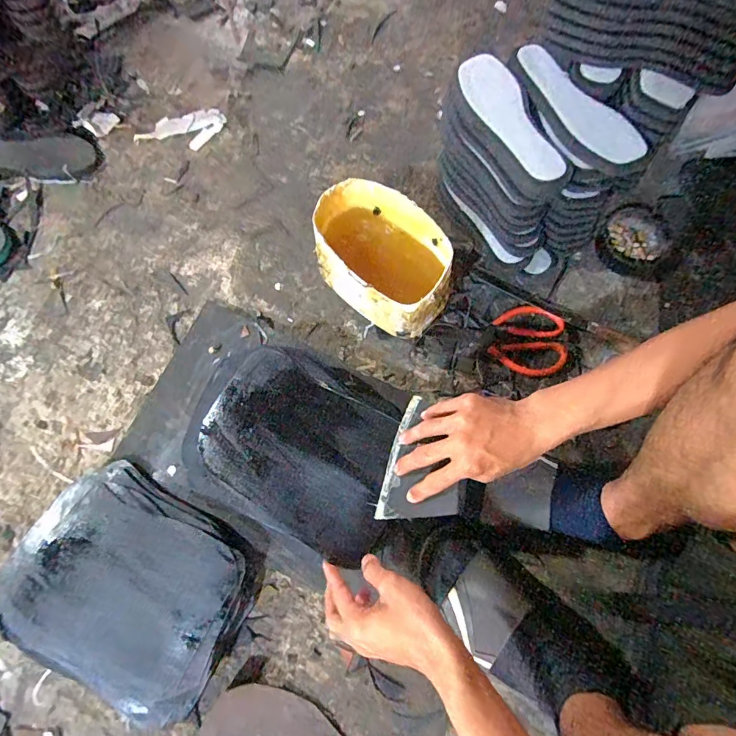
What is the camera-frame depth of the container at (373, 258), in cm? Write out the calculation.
Edge pixels: (387, 186), (387, 334)
True size parallel to the image plane ≈ 20.5 cm
Apparent size = 334 − 186 = 148 px
Focal length ≈ 430 px
Depth = focal length × true size ÷ apparent size = 430 × 20.5 ÷ 148 = 59.6 cm
